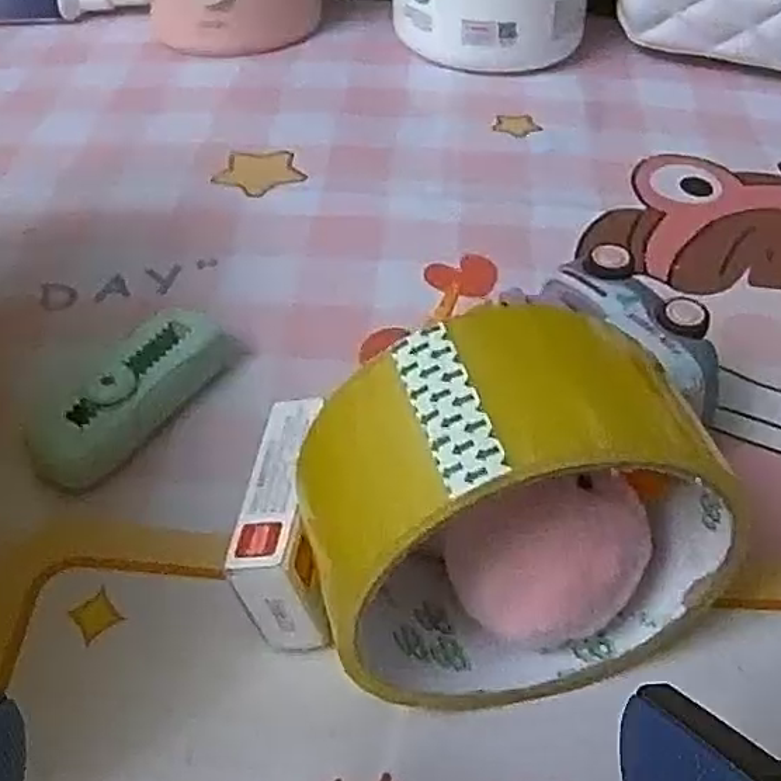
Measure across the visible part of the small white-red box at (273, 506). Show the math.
Actual span ~ 6.0 cm
Endpoints: (271, 409), (278, 647)
Span in the image = sqrt((278 - 271)**2 + (647 - 409)**2) = 238 px
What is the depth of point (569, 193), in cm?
38.3
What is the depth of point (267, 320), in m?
0.34
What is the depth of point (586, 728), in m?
0.23
